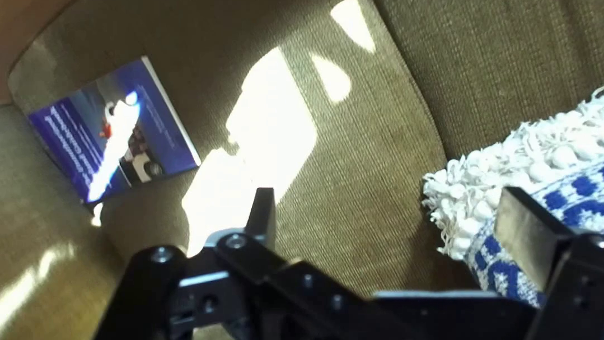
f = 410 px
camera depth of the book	57.3 centimetres
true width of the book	15.2 centimetres
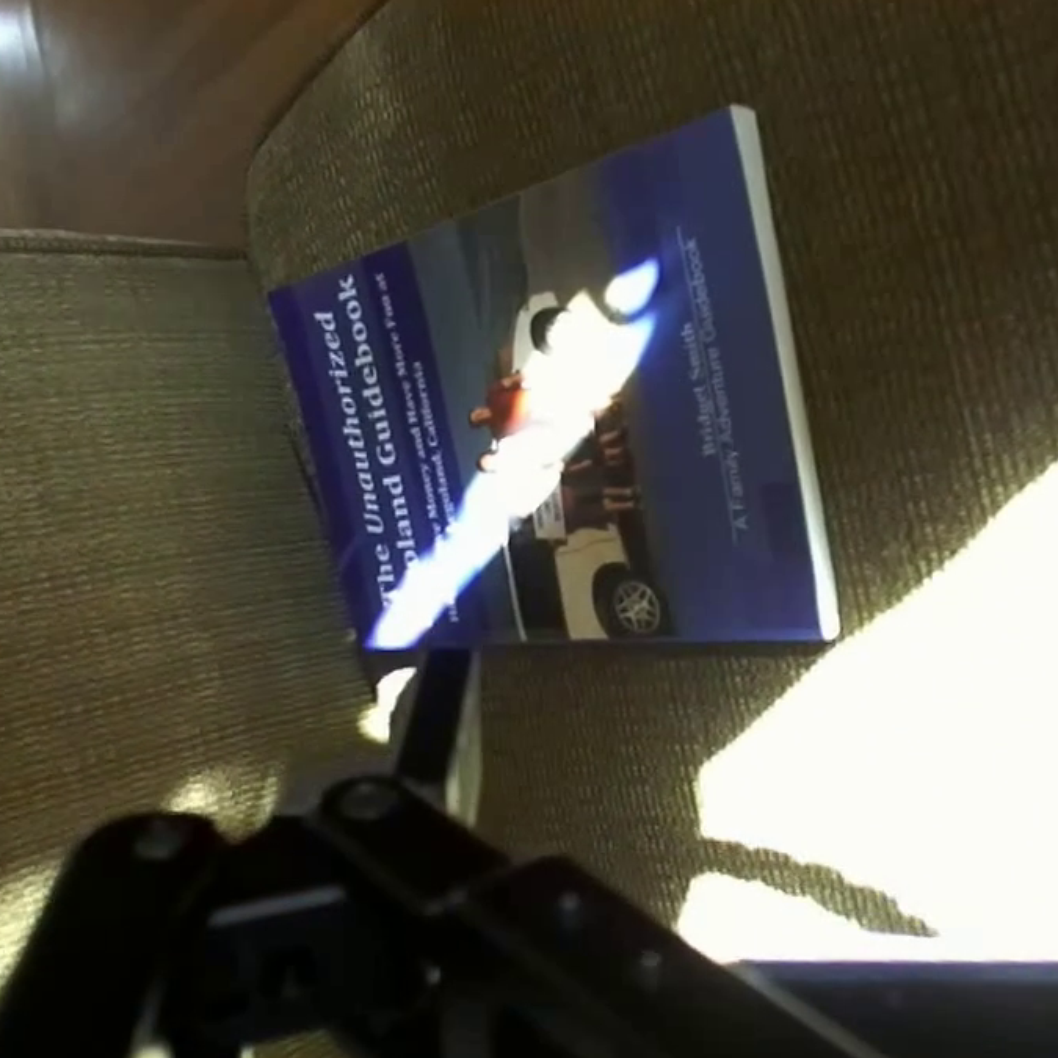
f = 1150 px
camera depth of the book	39.1 centimetres
